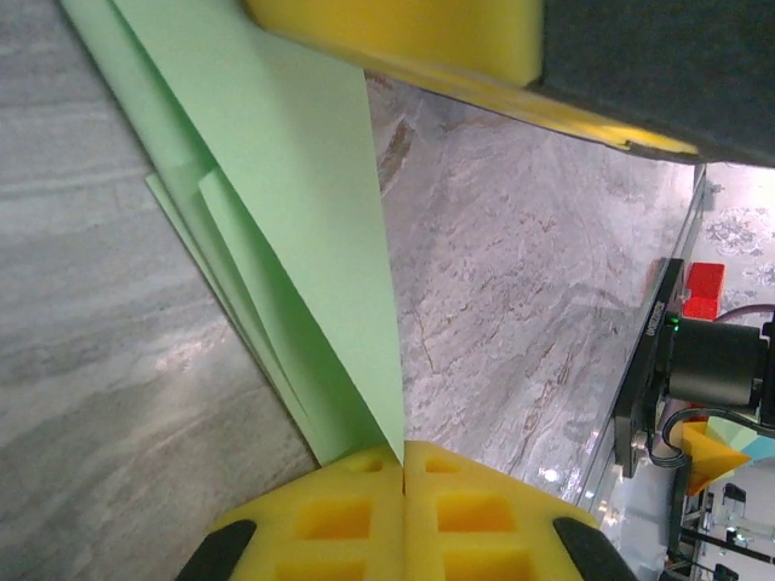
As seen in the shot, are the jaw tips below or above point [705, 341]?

below

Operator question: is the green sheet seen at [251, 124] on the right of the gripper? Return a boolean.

false

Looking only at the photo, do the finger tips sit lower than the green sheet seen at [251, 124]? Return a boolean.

true

